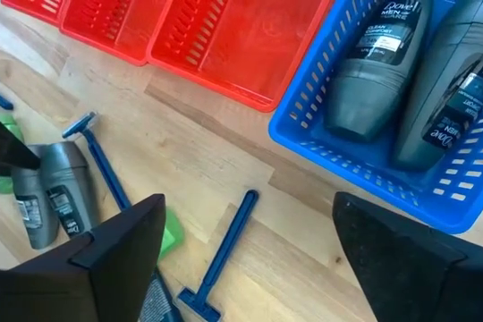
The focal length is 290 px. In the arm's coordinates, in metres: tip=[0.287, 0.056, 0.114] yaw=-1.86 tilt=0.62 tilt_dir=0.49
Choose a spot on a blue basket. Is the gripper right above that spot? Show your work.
Blue basket: pixel (443, 195)
Where the gripper would land: (315, 194)
Gap right in the image: about 0.078 m
Gap up in the image: about 0.002 m
Image right, in the arm's axes = (cos(yaw), sin(yaw)) = (cos(-1.86), sin(-1.86)) = (-0.285, -0.958)
Image up, in the arm's axes = (-sin(yaw), cos(yaw)) = (0.958, -0.285)
Move = gap right * image right + gap up * image up = 0.078 * (-0.285, -0.958) + 0.002 * (0.958, -0.285) = (-0.020, -0.075) m
Target = tip + move = (0.287, 0.056) + (-0.020, -0.075) = (0.267, -0.019) m
Distance to move = sqrt((-0.020)^2 + (-0.075)^2) = 0.078 m
Lined up (within 0.02 m)? 0.078 >= 0.02, so no
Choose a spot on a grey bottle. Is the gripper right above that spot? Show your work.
Grey bottle: pixel (65, 175)
Where the gripper would land: (315, 194)
Gap right in the image: about -0.224 m
Gap up in the image: about 0.015 m
Image right, in the arm's axes = (cos(yaw), sin(yaw)) = (cos(-1.86), sin(-1.86)) = (-0.285, -0.958)
Image up, in the arm's axes = (-sin(yaw), cos(yaw)) = (0.958, -0.285)
Move = gap right * image right + gap up * image up = -0.224 * (-0.285, -0.958) + 0.015 * (0.958, -0.285) = (0.078, 0.210) m
Target = tip + move = (0.287, 0.056) + (0.078, 0.210) = (0.365, 0.266) m
Distance to move = sqrt(0.078^2 + 0.210^2) = 0.224 m
Lined up (within 0.02 m)? 0.224 >= 0.02, so no
